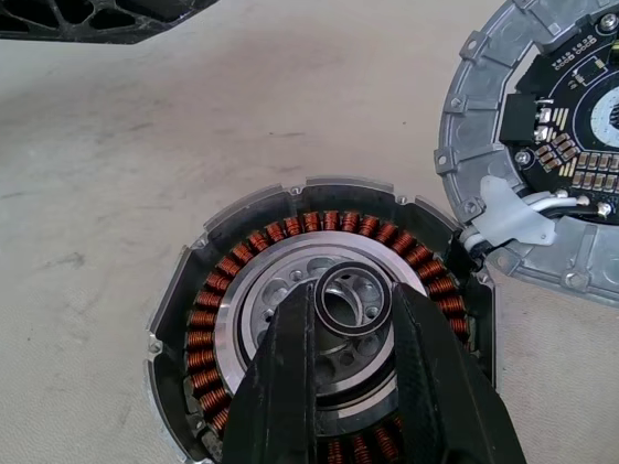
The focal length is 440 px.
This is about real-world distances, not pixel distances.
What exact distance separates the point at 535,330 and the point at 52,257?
0.16 meters

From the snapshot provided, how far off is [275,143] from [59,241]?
9.2 centimetres

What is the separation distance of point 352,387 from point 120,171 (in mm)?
141

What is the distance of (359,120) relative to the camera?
0.598 ft

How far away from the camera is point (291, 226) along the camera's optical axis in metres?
0.12

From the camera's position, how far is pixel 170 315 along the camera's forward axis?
0.360 ft

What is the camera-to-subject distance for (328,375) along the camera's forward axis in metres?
0.09

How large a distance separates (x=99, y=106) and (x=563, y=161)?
0.669 feet

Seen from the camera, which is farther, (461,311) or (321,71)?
(321,71)

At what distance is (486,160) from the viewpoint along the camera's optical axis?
10.9 centimetres

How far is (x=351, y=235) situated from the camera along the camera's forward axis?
4.66 inches

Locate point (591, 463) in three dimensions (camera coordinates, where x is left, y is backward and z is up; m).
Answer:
(-0.066, -0.100, -0.054)

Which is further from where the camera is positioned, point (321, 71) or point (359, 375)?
point (321, 71)

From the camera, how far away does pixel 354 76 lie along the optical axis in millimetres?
201

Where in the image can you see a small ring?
(352,301)

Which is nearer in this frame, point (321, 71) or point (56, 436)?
point (56, 436)

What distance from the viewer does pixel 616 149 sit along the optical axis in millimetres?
95

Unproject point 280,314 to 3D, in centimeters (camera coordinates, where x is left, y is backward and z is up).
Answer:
(0.6, -8.6, -1.6)
